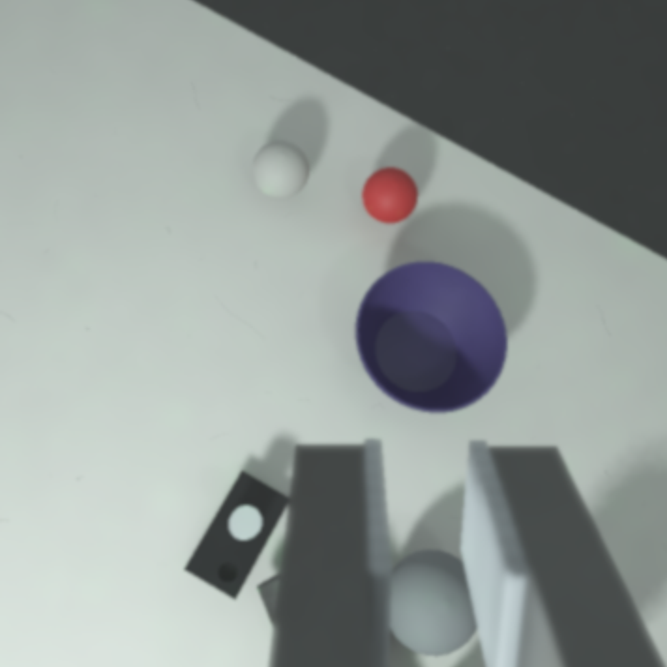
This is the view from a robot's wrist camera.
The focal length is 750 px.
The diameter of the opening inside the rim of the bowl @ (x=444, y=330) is 9.5 centimeters.
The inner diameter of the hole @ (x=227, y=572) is 1.1 centimeters.
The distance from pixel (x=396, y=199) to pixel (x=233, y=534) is 23.7 centimeters.
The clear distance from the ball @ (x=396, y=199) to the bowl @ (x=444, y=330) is 4.3 centimeters.
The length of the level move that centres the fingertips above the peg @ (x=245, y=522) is 1.4 centimeters.
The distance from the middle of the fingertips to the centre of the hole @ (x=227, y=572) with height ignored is 2.8 centimeters.
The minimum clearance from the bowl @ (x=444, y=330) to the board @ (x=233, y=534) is 8.5 centimeters.
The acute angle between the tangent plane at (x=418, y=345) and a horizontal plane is 0°.
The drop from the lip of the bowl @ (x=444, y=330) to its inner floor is 4.1 centimeters.
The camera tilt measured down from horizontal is 72°.
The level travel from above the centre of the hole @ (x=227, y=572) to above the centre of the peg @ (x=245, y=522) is 2.8 centimeters.
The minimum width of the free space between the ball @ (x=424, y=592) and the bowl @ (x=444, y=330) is 7.9 centimeters.
